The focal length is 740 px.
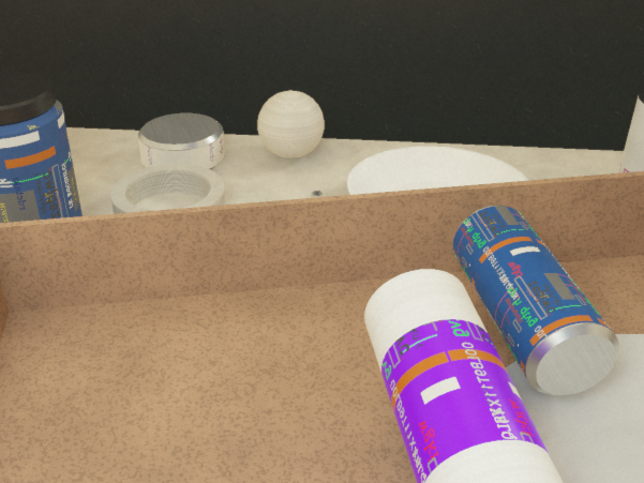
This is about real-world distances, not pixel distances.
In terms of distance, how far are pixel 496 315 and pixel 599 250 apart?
0.595 feet

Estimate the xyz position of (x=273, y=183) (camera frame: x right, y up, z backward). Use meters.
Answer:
(-0.046, 0.055, -0.709)

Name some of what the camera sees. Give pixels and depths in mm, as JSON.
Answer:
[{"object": "can", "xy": [535, 302], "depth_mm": 432}, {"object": "jar", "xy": [13, 149], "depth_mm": 523}]

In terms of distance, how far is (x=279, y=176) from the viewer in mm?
722

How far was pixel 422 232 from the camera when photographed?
0.557 meters

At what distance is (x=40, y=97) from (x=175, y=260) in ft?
0.508

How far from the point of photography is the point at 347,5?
3.147ft

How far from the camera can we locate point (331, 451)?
42.7cm

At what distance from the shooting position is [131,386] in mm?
467

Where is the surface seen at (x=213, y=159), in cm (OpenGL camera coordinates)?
(-10.7, 8.1, -72.5)

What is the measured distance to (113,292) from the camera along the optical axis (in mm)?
536

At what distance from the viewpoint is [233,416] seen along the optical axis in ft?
1.468

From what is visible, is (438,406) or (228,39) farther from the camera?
(228,39)

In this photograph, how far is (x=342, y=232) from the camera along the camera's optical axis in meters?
0.544

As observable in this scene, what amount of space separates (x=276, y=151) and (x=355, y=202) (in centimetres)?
22.0

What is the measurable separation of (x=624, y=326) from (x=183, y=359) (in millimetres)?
303
